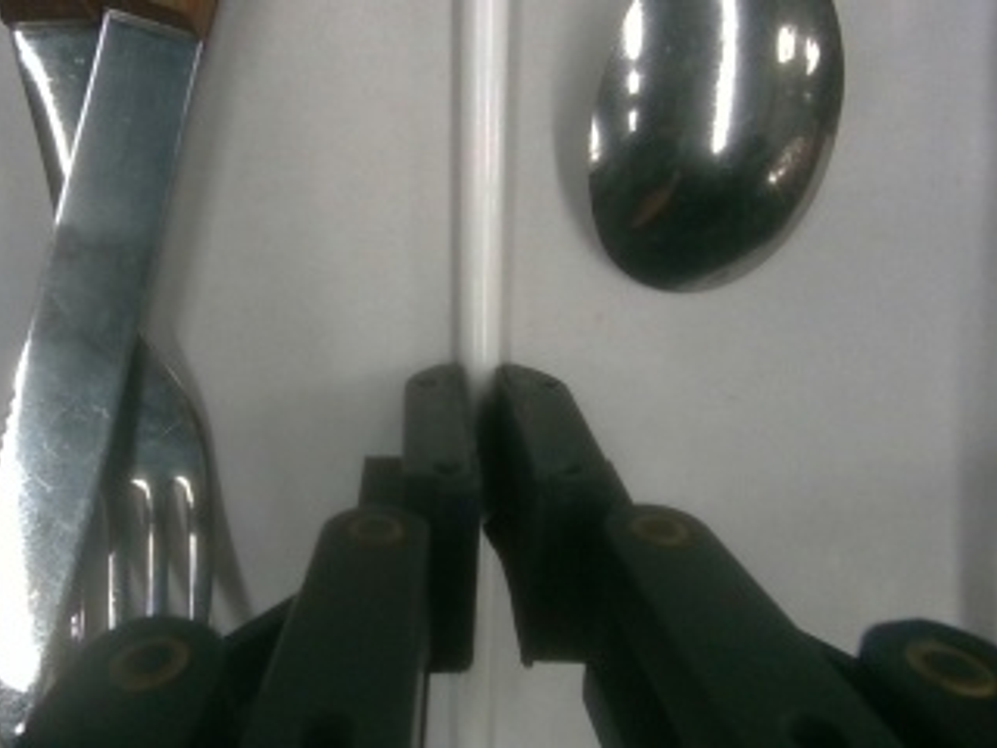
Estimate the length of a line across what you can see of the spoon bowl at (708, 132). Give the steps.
Actual size ≈ 3.5 cm
Edges: (587, 144), (830, 144)
Size in pixels = 830 − 587 = 243 px
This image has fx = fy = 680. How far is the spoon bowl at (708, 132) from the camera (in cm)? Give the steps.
Depth = focal length × actual size / size in pixels = 680 × 3.5 / 243 = 9.8 cm
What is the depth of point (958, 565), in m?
0.121
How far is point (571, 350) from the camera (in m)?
0.110
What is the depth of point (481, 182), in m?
0.104
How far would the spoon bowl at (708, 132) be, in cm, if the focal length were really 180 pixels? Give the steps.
Depth = focal length × actual size / size in pixels = 180 × 3.5 / 243 = 2.6 cm
